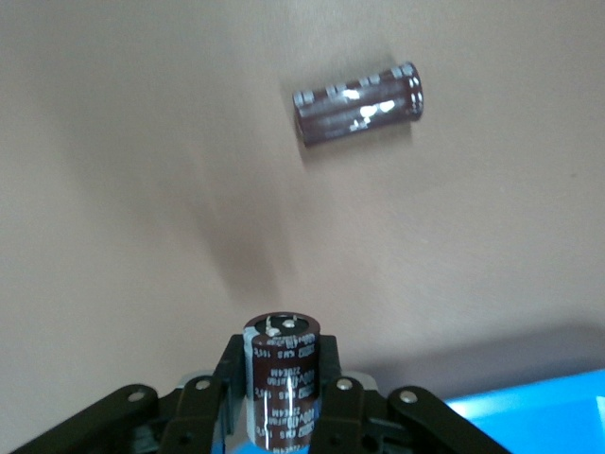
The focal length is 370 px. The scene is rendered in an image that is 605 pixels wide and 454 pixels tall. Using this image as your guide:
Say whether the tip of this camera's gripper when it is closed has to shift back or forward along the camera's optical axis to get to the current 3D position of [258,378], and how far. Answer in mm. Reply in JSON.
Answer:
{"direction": "back", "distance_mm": 30}

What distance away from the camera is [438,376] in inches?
8.96

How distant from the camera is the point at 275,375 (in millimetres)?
131

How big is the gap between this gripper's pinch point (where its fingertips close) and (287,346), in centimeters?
4.1

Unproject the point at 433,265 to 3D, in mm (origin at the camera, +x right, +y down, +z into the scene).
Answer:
(75, 20, 216)

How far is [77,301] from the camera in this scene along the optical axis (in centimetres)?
22.7

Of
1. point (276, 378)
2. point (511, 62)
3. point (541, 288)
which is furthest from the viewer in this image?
point (541, 288)

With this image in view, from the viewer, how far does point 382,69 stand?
19.9 centimetres

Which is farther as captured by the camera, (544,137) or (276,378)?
(544,137)

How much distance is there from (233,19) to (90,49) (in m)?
0.082

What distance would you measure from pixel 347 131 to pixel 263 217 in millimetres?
69

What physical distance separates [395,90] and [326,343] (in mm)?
121

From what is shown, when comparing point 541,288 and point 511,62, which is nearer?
point 511,62

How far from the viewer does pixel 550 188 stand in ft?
0.678

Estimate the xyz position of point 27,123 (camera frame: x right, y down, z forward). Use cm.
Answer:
(-16.0, -6.2, 20.9)

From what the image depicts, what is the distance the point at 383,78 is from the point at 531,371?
0.646 ft

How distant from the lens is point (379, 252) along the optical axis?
21.6 cm

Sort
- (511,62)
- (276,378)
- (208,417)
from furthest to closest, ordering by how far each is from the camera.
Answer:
(511,62)
(276,378)
(208,417)

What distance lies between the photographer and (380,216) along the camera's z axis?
21.2 cm

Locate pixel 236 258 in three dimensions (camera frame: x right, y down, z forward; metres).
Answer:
(-0.041, 0.016, 0.219)

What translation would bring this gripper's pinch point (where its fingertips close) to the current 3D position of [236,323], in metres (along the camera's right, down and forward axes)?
(-0.032, -0.005, 0.062)

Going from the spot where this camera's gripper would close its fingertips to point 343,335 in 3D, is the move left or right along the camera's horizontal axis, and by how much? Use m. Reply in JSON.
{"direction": "right", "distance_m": 0.034}

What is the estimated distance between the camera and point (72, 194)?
0.215 meters

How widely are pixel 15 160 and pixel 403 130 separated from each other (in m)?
0.225

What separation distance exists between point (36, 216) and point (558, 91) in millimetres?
308

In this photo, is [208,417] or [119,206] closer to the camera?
[208,417]

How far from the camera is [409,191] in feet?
0.687
